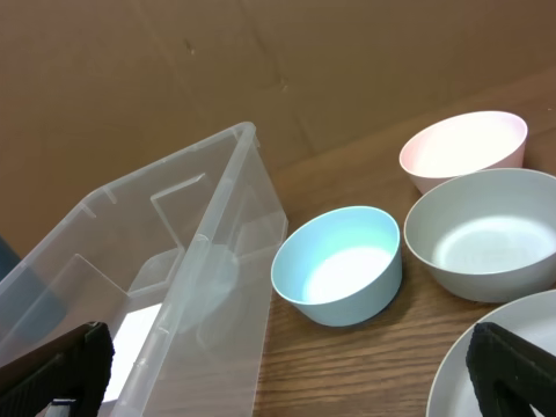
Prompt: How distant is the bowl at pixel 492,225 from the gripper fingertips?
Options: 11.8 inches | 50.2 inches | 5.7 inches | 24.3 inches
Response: 11.8 inches

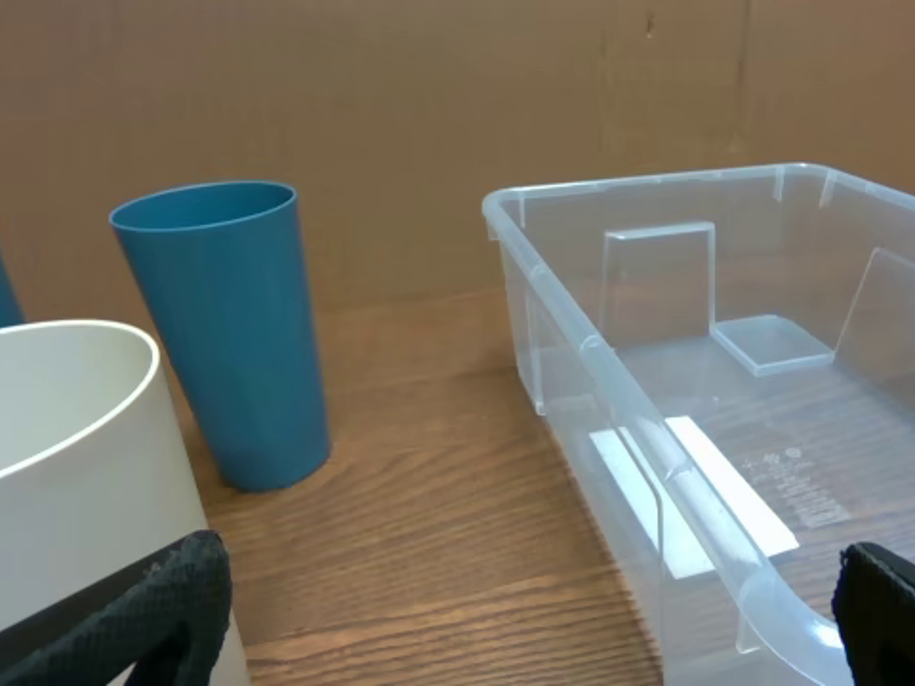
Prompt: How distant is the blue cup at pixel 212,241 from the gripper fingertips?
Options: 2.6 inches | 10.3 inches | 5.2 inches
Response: 10.3 inches

